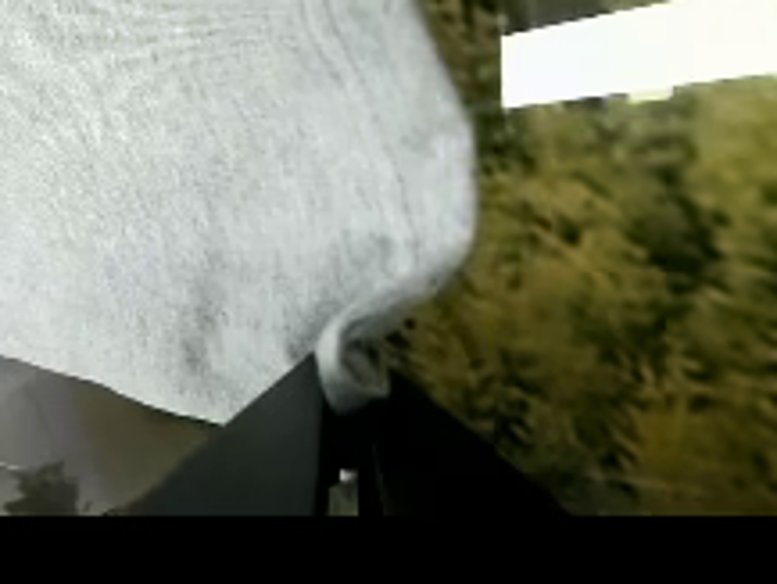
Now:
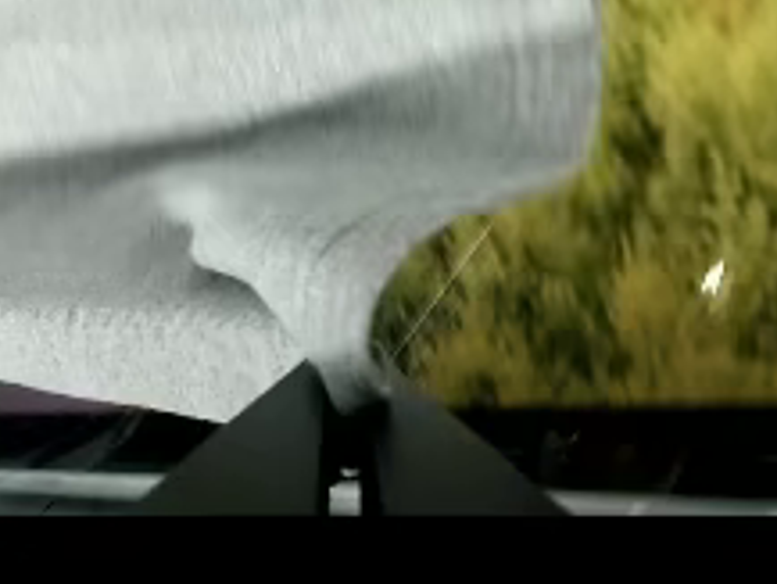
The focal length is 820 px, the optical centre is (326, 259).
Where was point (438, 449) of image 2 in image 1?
on the gripper
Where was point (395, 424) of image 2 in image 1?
on the gripper
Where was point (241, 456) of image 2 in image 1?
on the gripper
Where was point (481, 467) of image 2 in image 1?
on the gripper
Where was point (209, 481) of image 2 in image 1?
on the gripper
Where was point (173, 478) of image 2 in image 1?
on the gripper
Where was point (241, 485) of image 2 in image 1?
on the gripper
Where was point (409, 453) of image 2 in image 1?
on the gripper
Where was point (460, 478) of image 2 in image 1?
on the gripper
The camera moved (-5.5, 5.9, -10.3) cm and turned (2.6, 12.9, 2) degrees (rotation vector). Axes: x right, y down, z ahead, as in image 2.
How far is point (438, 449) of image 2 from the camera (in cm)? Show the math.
Same point in image 1: it moves with the camera, so can't triangulate
Depth ≈ 13.5 cm
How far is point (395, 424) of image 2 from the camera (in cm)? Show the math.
Same point in image 1: it moves with the camera, so can't triangulate
Depth ≈ 14.6 cm
